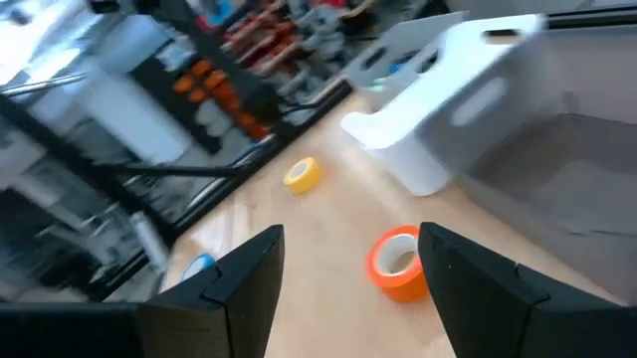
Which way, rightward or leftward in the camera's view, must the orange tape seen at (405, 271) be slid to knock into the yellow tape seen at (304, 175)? leftward
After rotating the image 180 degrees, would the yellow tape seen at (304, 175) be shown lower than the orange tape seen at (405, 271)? yes
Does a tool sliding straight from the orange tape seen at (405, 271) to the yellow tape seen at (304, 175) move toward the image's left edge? yes
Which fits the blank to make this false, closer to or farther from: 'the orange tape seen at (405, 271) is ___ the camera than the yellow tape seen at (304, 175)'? farther from
